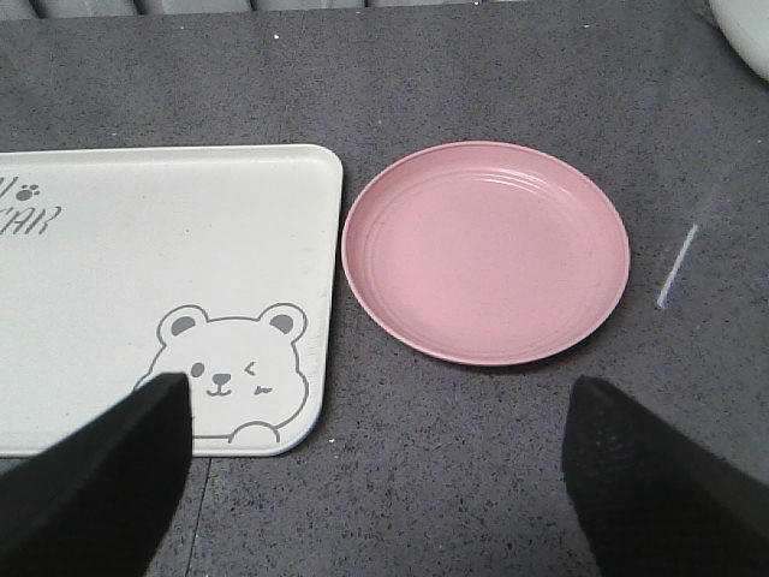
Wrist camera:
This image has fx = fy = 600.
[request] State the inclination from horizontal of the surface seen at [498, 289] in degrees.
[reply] About 2°
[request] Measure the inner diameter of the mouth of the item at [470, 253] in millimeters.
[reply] About 189 millimeters
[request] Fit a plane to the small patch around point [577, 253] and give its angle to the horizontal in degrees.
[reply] About 23°
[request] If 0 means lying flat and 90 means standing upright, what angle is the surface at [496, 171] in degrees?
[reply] About 28°
